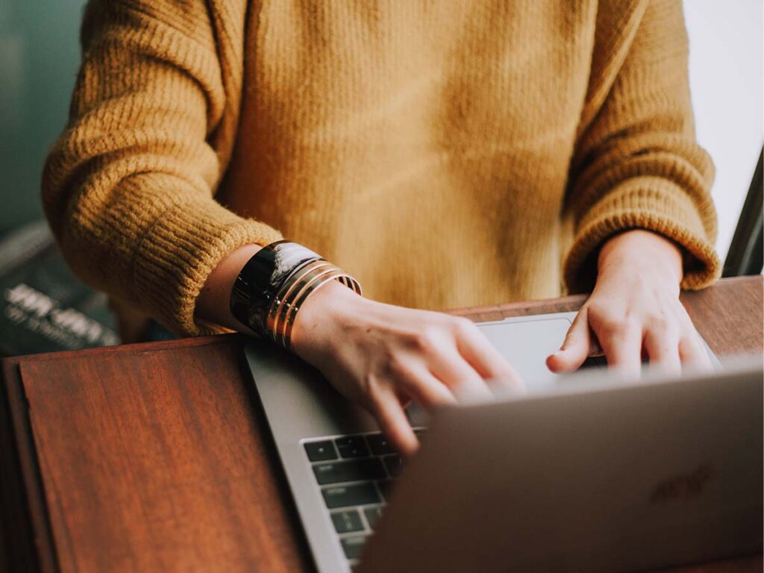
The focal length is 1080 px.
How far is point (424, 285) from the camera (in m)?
0.989
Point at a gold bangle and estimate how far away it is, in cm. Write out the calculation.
Location: (299, 295)
Opposite edges: (267, 330), (333, 264)
Size in the image = √((333 - 267)² + (330 - 264)²) = 93 px
Actual size ≈ 5.8 cm
Distance = focal length · actual size / size in the image = 1080 · 5.8 / 93 = 67.4 cm
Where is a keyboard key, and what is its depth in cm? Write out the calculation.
Location: (349, 471)
Opposite edges: (315, 474), (383, 468)
Size in the image = √((383 - 315)² + (474 - 468)²) = 68 px
Actual size ≈ 3.7 cm
Distance = focal length · actual size / size in the image = 1080 · 3.7 / 68 = 58.8 cm
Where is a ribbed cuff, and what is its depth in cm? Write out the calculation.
Location: (646, 215)
Opposite edges: (574, 239), (715, 226)
Size in the image = √((715 - 574)² + (239 - 226)²) = 142 px
Actual size ≈ 10.7 cm
Distance = focal length · actual size / size in the image = 1080 · 10.7 / 142 = 81.4 cm
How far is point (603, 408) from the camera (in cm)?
48.1
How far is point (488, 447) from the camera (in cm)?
48.2
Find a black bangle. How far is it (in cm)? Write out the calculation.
Location: (265, 282)
Opposite edges: (237, 320), (294, 243)
Size in the image = √((294 - 237)² + (320 - 243)²) = 96 px
Actual size ≈ 6.0 cm
Distance = focal length · actual size / size in the image = 1080 · 6.0 / 96 = 67.5 cm
